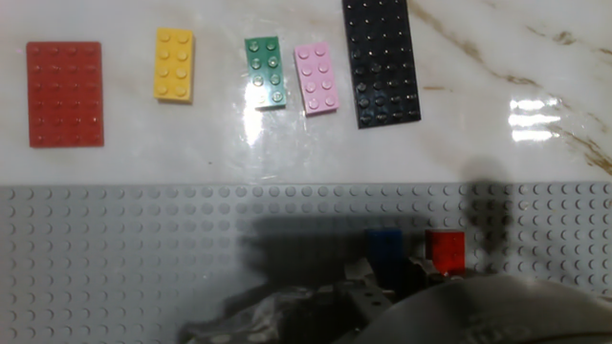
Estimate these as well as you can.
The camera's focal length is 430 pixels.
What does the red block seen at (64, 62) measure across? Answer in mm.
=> The red block seen at (64, 62) measures 32 millimeters across.
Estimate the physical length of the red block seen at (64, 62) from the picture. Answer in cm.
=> The physical length of the red block seen at (64, 62) comes to roughly 4.7 centimeters.
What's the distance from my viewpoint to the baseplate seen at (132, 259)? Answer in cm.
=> The camera sees the baseplate seen at (132, 259) at a depth of 20.3 centimeters.
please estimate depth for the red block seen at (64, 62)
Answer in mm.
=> The camera is separated from the red block seen at (64, 62) by 198 millimeters.
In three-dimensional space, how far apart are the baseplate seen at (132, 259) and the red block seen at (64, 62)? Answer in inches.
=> The red block seen at (64, 62) lies at a distance from the baseplate seen at (132, 259) of about 3.8 inches.
